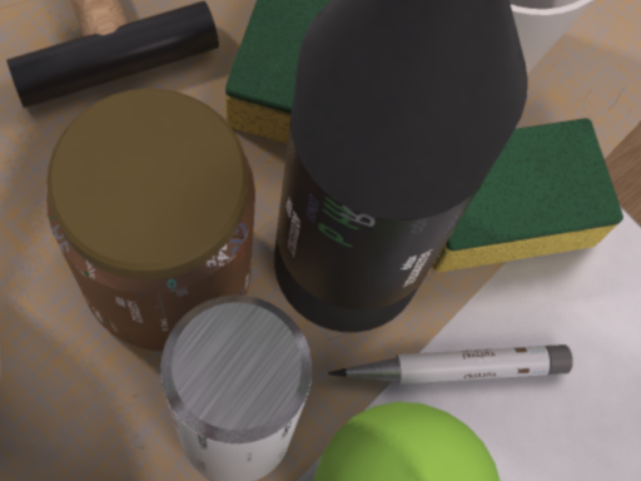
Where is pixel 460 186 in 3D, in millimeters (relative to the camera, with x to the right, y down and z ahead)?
(46, -18, 314)

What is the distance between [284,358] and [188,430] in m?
0.042

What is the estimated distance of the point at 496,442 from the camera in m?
0.458

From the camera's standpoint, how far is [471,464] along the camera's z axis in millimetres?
385

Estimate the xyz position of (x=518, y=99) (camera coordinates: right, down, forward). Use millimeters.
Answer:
(63, -45, 302)

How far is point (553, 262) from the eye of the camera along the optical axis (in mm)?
495

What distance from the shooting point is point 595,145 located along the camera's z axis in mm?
477

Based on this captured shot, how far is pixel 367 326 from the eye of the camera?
463mm

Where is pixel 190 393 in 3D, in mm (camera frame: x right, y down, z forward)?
(-44, 52, 319)

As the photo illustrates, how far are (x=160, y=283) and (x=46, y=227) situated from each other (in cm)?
13.7

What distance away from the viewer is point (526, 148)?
0.473m

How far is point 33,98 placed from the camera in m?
0.484

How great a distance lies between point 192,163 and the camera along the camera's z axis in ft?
1.204

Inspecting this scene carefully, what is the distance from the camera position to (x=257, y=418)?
318 millimetres
